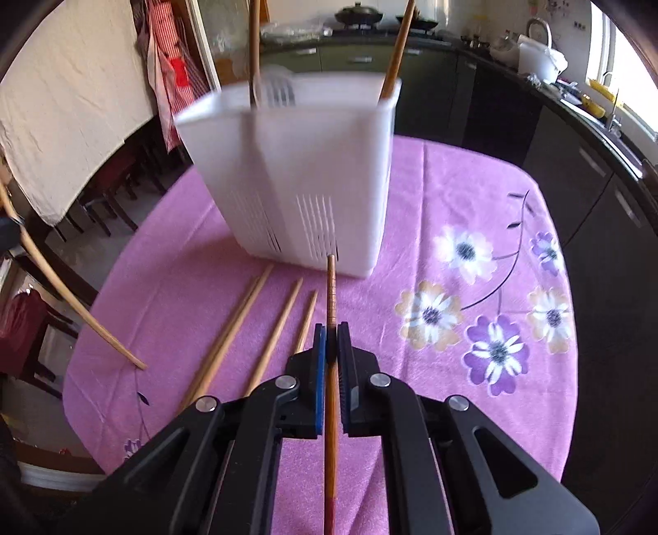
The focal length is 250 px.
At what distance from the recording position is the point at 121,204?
5.473 feet

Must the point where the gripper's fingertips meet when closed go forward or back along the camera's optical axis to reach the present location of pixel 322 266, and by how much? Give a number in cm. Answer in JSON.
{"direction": "forward", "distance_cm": 9.9}

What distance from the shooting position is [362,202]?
0.146 metres

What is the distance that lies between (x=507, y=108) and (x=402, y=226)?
1089mm

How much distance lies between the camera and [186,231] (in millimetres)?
290

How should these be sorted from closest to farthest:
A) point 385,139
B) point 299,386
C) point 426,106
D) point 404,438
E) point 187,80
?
point 404,438 → point 299,386 → point 385,139 → point 187,80 → point 426,106

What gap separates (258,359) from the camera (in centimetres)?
19.6

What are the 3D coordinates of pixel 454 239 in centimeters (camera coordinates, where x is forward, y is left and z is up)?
(24.1, -13.4, 3.4)

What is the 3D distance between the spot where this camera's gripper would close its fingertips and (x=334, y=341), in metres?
0.018

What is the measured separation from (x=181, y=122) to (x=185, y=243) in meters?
0.190

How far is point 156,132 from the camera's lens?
4.983ft

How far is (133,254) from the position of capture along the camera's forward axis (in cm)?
28.3

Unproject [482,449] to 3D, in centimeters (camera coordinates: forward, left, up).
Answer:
(5.0, -4.6, -5.2)

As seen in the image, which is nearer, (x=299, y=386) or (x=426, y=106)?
(x=299, y=386)

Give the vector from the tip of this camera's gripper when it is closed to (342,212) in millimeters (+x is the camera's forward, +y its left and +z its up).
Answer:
(30, -9, 74)

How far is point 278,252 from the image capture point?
22.9 cm

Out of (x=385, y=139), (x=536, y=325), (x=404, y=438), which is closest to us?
(x=404, y=438)

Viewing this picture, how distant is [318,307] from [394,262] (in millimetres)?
83

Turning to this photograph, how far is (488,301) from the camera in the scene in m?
0.200

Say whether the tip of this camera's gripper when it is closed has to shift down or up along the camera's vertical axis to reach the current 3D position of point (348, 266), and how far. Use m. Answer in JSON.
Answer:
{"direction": "up", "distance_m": 0.041}

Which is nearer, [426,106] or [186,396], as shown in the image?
[186,396]

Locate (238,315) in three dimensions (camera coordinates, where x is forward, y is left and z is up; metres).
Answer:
(0.219, 0.081, -0.039)

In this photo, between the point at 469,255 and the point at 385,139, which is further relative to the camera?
the point at 469,255

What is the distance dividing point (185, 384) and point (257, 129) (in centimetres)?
21.1

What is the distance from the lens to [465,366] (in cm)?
17.3

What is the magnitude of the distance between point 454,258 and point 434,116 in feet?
5.608

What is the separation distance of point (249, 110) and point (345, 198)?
0.076m
